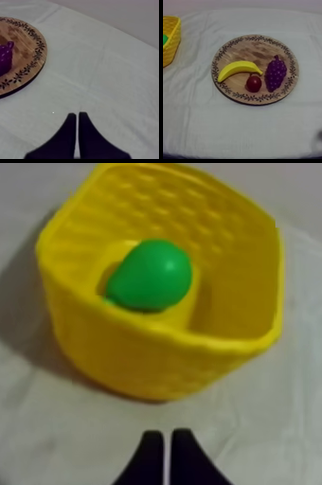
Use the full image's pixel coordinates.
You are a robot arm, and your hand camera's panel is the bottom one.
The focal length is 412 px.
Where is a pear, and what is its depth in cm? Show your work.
Pixel: (150, 274)
Edge pixels: (125, 258), (178, 302)
Size in the image = sqrt((178 - 125)^2 + (302 - 258)^2) = 69 px
True size ≈ 6.8 cm
Distance = focal length * true size / size in the image = 412 * 6.8 / 69 = 40.6 cm
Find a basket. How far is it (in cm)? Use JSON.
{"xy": [150, 356], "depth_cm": 28.3}
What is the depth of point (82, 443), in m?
0.318
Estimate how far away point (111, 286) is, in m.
0.409
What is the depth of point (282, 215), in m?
0.613
